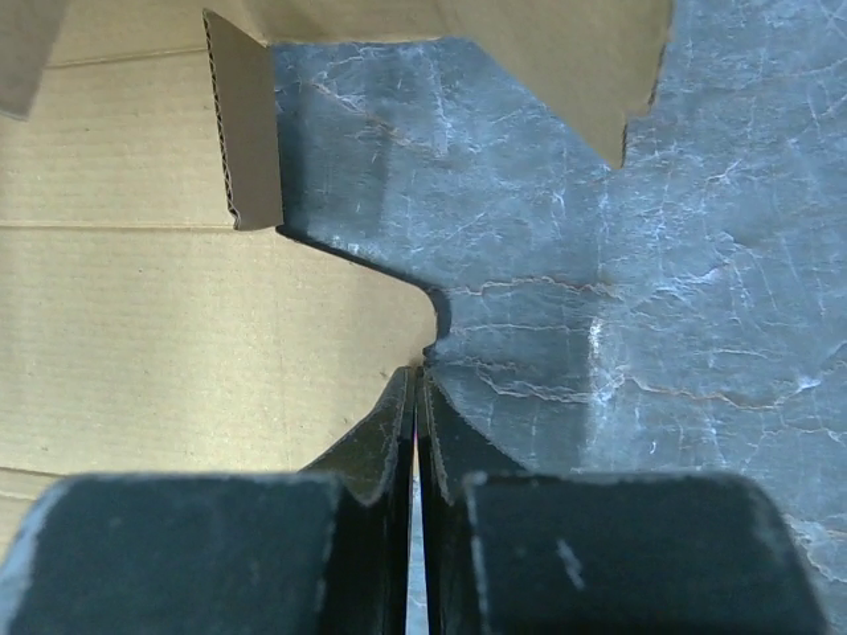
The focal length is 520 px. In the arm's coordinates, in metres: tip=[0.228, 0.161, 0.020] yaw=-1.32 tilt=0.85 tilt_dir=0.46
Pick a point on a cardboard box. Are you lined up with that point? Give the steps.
Cardboard box: pixel (175, 340)
Spot straight below the gripper: (413, 381)
Error right in the image: about -0.084 m
Error up in the image: about 0.010 m
Image right, in the arm's axes = (cos(yaw), sin(yaw)) = (cos(-1.32), sin(-1.32)) = (0.248, -0.969)
Image up, in the arm's axes = (-sin(yaw), cos(yaw)) = (0.969, 0.248)
Move = error right * image right + error up * image up = -0.084 * (0.248, -0.969) + 0.010 * (0.969, 0.248) = (-0.011, 0.084) m
Target = tip + move = (0.228, 0.161) + (-0.011, 0.084) = (0.217, 0.245) m
Distance to move = sqrt((-0.011)^2 + 0.084^2) = 0.085 m
Lined up (within 0.02 m)? 0.085 >= 0.02, so no
